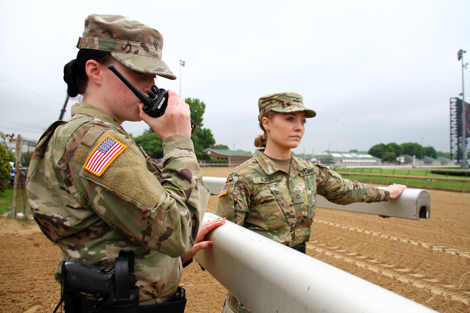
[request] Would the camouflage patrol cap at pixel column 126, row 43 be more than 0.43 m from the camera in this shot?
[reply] yep
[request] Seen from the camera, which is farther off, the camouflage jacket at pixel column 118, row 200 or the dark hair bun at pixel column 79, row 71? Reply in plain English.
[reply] Between the dark hair bun at pixel column 79, row 71 and the camouflage jacket at pixel column 118, row 200, the one that lies farther from the camera is the dark hair bun.
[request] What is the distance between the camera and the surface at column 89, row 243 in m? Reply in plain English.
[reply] Measured from the camera, the surface at column 89, row 243 is 0.693 m away.
